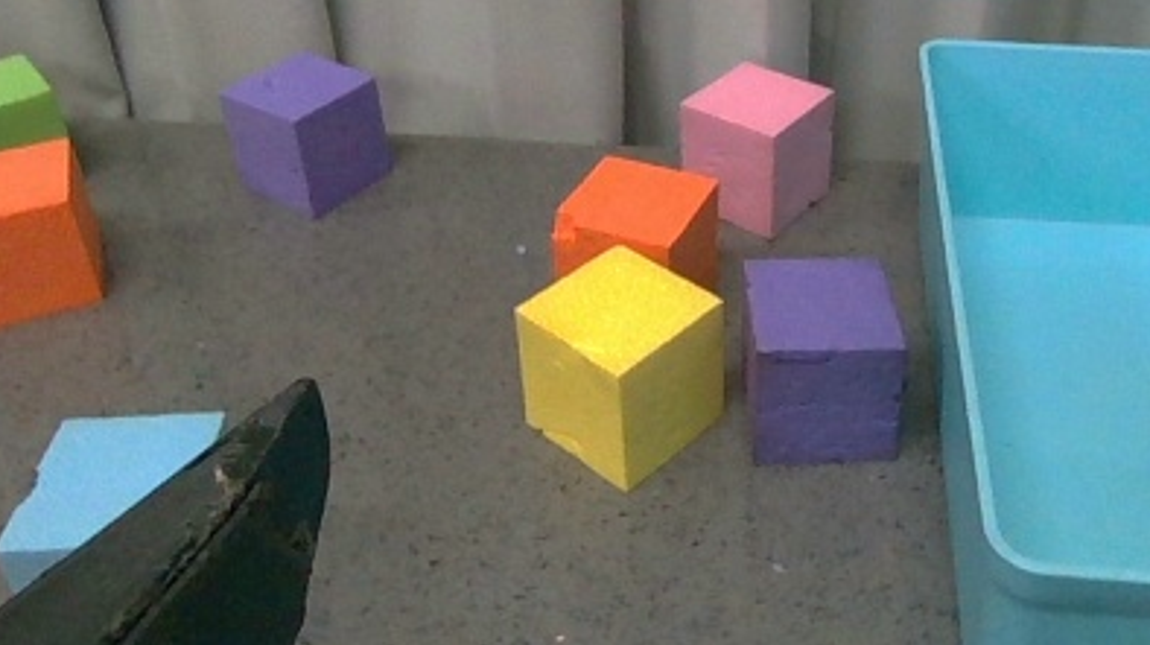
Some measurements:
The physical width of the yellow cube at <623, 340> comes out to 92 millimetres.
